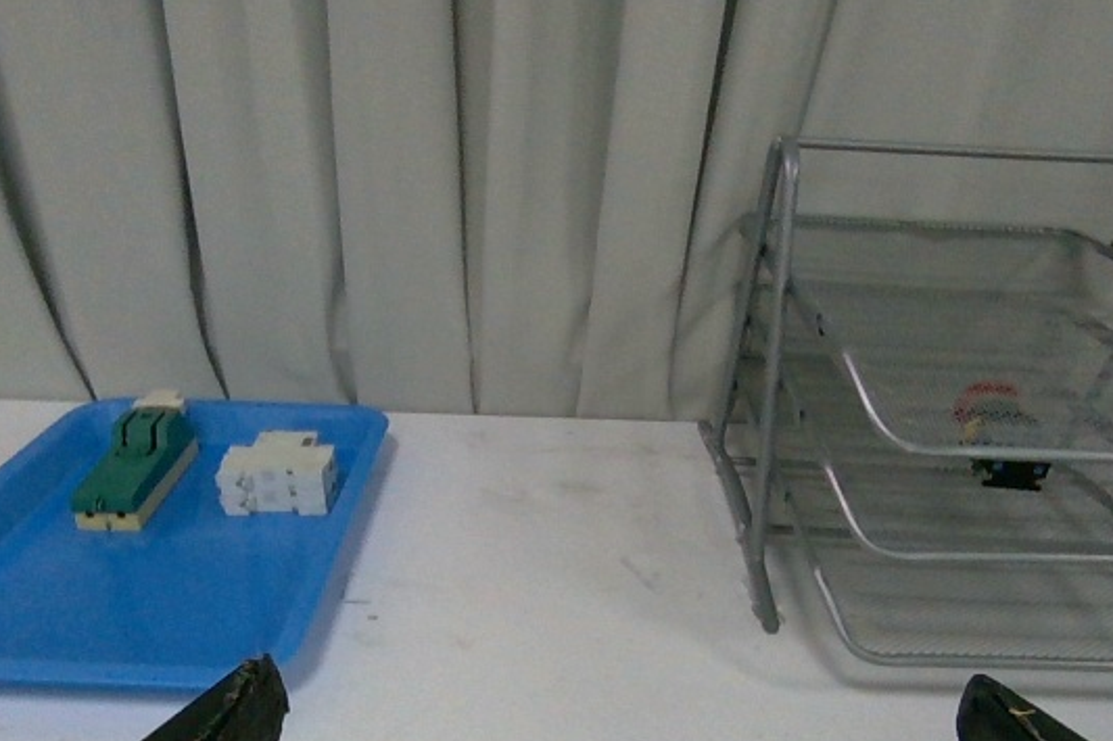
If the camera turned away from the white terminal block @ <285, 470> by mistake, from which edge of the view would the white terminal block @ <285, 470> leave, right or left?
Answer:
left
In which direction, right or left, would the white terminal block @ <285, 470> travel across the frame if it were taken away from the middle?
Answer:
left
